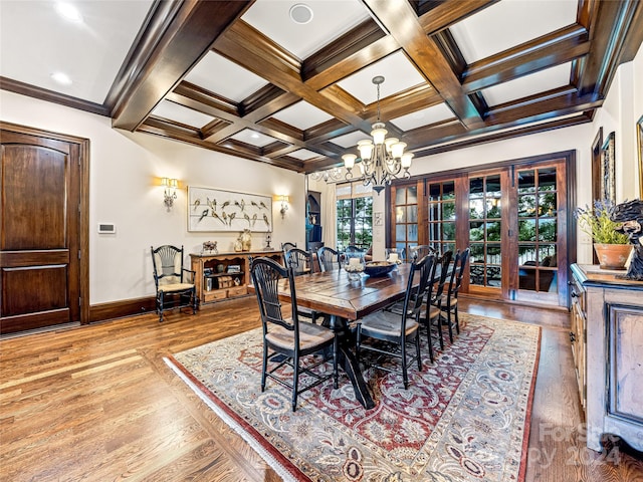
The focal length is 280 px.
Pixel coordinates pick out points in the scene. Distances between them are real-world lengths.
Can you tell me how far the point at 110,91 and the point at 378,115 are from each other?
131 inches

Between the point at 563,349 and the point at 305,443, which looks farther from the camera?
the point at 563,349

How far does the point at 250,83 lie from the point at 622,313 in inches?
143

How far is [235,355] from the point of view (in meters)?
2.67

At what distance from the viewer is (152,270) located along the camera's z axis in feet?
13.9

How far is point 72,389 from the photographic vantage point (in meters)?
2.12

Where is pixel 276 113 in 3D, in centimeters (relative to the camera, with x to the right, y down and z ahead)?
(-63, -178, 386)

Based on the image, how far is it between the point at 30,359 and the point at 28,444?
151cm

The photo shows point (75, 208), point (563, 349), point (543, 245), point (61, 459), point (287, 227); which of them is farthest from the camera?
point (287, 227)

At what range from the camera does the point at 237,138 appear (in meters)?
4.86

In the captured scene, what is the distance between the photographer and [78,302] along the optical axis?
361 cm

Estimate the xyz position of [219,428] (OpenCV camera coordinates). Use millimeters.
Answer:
(-624, 1146, 1687)

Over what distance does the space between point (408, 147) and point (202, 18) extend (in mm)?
3821

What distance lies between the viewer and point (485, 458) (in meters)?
1.42

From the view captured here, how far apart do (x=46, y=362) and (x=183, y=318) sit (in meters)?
1.48

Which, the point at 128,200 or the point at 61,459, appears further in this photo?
the point at 128,200

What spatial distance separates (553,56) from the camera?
2.49 metres

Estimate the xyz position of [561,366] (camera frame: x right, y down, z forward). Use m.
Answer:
(2.10, 1.10, 2.42)

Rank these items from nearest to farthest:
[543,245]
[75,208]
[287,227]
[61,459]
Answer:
[61,459], [75,208], [543,245], [287,227]

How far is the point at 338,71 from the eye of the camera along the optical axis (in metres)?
2.64

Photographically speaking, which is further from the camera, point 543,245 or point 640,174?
point 543,245

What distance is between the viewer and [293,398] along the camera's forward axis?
5.96ft

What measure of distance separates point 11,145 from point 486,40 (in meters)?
5.16
